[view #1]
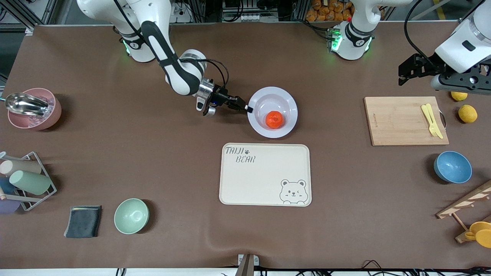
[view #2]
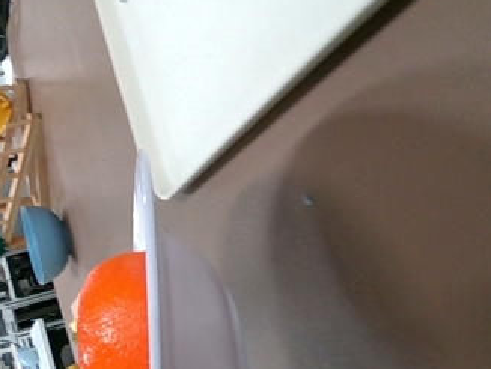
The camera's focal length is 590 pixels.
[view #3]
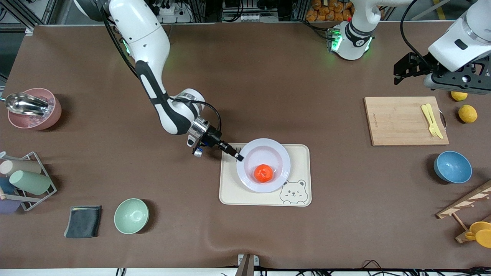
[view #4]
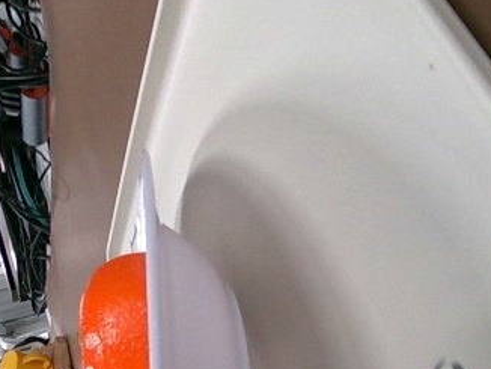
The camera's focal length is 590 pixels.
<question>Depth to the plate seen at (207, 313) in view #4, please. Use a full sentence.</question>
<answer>From where the picture was taken, the plate seen at (207, 313) in view #4 is about 17.8 cm away.</answer>
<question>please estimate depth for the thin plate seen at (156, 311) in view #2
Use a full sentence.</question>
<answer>Relative to the camera, the thin plate seen at (156, 311) in view #2 sits at a depth of 16.8 cm.</answer>
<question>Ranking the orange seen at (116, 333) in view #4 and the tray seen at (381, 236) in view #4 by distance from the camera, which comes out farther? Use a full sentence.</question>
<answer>In terms of distance to the camera, between the orange seen at (116, 333) in view #4 and the tray seen at (381, 236) in view #4 the larger belongs to the orange.</answer>
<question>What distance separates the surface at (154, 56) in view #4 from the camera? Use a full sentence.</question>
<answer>The distance between the lens and the surface at (154, 56) in view #4 is 28.1 cm.</answer>
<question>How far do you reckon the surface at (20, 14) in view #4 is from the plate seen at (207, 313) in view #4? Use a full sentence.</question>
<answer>Measured point to point, the surface at (20, 14) in view #4 and the plate seen at (207, 313) in view #4 are 56.4 cm apart.</answer>
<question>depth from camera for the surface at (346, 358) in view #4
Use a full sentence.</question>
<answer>The surface at (346, 358) in view #4 has a depth from the camera of 20.5 cm.</answer>
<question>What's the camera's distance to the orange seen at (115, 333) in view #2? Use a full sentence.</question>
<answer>The camera is separated from the orange seen at (115, 333) in view #2 by 20.6 cm.</answer>
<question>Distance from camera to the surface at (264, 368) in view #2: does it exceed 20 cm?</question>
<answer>yes</answer>
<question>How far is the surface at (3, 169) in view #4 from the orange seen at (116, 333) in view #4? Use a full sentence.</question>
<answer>The straight-line distance between the surface at (3, 169) in view #4 and the orange seen at (116, 333) in view #4 is 77.7 cm.</answer>
